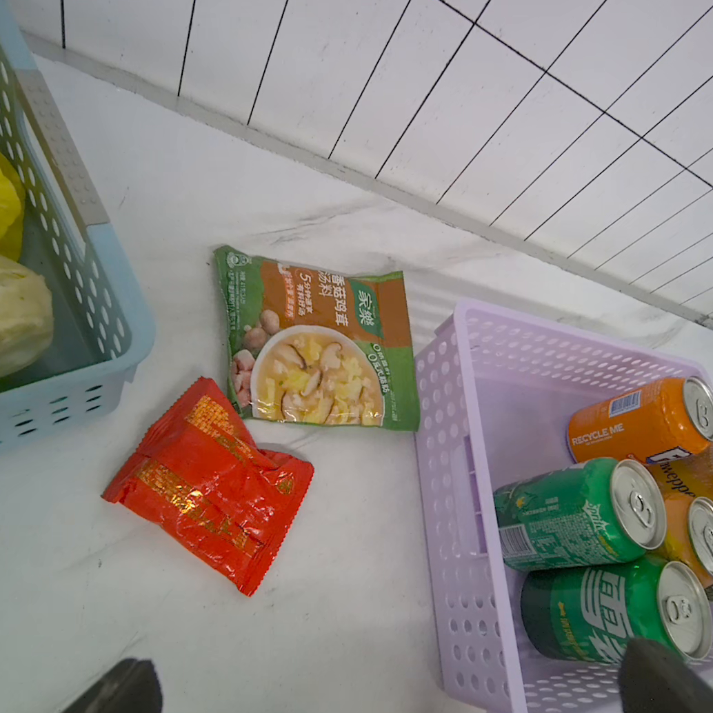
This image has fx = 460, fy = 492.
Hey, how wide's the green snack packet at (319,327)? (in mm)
142 mm
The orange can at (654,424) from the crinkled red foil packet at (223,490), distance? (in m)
0.340 m
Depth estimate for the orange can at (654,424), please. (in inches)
14.9 in
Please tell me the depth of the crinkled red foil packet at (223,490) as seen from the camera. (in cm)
26.5 cm
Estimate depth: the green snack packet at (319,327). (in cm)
34.0 cm
